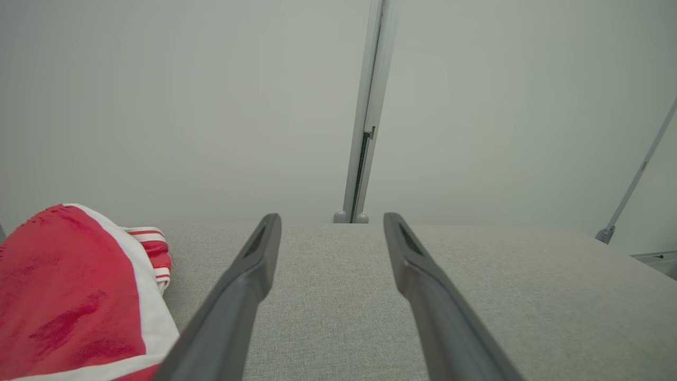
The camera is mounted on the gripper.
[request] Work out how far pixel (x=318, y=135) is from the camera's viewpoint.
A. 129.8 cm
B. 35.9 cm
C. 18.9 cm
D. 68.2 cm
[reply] D
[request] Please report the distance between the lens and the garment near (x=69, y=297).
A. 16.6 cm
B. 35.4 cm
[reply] A
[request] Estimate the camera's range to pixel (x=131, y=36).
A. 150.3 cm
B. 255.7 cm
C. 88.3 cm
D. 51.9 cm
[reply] D
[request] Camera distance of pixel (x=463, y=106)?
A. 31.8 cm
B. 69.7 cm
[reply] B
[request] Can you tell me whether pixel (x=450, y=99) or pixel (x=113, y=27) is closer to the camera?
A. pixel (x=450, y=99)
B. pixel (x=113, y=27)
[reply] B
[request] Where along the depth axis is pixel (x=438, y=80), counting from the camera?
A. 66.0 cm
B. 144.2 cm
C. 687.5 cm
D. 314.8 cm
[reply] A
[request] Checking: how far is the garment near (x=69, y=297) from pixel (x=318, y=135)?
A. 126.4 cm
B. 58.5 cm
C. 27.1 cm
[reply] B
